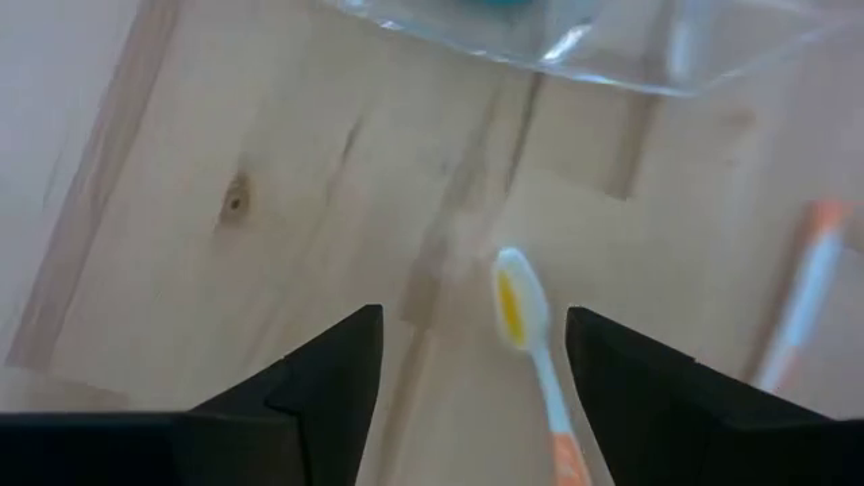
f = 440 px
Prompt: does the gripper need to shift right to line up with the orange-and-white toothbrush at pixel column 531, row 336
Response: yes

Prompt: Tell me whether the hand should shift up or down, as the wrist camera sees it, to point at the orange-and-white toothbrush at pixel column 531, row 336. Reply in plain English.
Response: The gripper, to aim squarely at the orange-and-white toothbrush at pixel column 531, row 336, must move in the image down.

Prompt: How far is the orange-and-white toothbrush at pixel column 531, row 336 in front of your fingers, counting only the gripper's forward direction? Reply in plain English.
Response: For the fingertips to be even with the orange-and-white toothbrush at pixel column 531, row 336, the arm must advance 3.6 centimetres.

